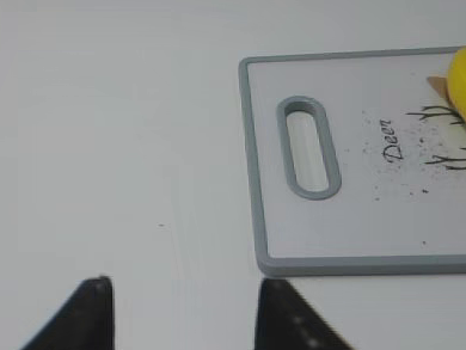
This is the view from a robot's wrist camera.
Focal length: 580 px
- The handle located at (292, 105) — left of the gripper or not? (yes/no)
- No.
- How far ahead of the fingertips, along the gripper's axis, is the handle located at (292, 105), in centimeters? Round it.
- Approx. 38 centimeters.
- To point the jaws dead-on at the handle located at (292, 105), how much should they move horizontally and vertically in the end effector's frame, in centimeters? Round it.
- 10 centimeters right, 5 centimeters down.
